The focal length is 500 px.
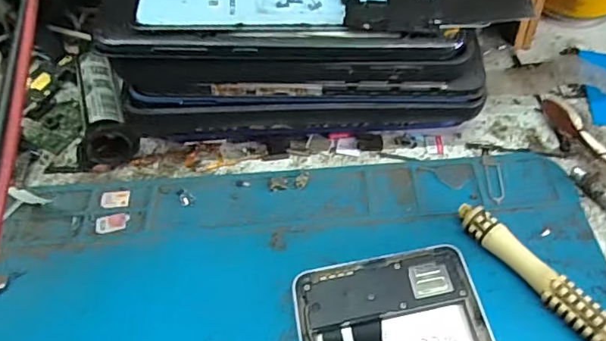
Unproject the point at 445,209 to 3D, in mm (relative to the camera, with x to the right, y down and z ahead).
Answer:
(69, 19, 232)

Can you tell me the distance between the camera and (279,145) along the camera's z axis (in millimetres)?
267

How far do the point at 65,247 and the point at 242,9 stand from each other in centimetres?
13.0

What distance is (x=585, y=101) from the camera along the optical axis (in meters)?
0.271

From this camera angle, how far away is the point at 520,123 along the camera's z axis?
10.43 inches

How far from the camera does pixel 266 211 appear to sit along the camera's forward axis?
24.2 cm

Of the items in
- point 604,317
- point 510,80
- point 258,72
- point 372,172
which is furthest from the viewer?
point 510,80

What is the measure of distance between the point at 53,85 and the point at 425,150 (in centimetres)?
21.1

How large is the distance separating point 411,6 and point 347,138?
0.074 meters

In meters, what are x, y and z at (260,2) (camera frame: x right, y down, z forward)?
(-0.017, -0.073, 0.226)

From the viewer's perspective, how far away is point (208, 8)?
0.222 m

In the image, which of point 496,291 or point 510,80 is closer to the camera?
point 496,291

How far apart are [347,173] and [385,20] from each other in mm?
76

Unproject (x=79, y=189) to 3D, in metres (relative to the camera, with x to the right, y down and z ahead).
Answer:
(-0.105, 0.010, 0.261)

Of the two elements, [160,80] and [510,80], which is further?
[510,80]

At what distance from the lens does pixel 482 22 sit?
8.58 inches

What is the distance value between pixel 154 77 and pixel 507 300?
18.0 cm

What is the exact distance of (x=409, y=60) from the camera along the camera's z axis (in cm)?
21.9

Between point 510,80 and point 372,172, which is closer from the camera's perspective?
point 372,172

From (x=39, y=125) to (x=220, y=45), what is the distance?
12.7cm

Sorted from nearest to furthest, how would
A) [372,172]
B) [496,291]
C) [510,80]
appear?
[496,291] < [372,172] < [510,80]

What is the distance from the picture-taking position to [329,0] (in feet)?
0.745

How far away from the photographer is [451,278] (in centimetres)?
20.1
